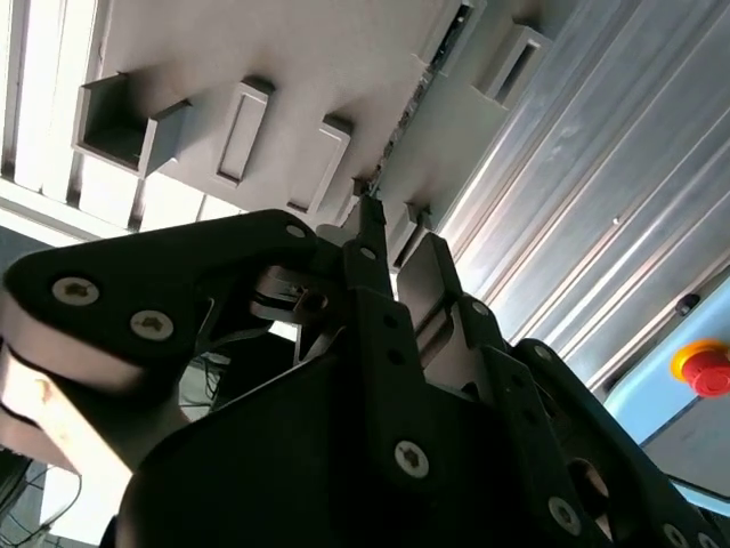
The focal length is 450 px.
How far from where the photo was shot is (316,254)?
0.115 m

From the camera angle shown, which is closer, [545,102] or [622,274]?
[545,102]

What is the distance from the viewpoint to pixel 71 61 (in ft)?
0.802

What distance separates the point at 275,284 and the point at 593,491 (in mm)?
83

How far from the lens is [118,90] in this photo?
9.32 inches

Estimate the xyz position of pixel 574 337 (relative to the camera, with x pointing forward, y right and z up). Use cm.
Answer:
(33.2, 15.6, -4.9)

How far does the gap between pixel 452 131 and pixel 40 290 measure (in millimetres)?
224

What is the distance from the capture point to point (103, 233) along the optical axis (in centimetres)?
30.1

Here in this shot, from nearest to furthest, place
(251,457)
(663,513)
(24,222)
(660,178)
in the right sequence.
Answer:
(251,457)
(663,513)
(660,178)
(24,222)

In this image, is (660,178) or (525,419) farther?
(660,178)

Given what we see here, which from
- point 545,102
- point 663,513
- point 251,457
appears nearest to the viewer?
point 251,457

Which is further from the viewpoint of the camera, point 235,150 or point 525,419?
point 235,150

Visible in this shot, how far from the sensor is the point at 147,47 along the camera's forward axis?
234 millimetres

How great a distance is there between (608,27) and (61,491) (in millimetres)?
2147

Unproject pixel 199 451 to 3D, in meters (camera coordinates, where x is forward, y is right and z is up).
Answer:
(0.060, -0.022, -0.024)

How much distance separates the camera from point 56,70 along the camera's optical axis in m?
0.247

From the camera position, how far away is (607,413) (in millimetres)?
108

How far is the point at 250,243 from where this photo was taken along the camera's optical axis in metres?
0.102

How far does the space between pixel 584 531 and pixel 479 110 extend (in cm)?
22.1

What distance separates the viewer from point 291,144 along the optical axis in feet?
0.845

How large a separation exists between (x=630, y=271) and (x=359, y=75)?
218 millimetres

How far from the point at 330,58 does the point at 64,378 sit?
21.0 centimetres

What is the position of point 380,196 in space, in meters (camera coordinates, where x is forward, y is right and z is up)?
(0.273, 0.010, 0.044)
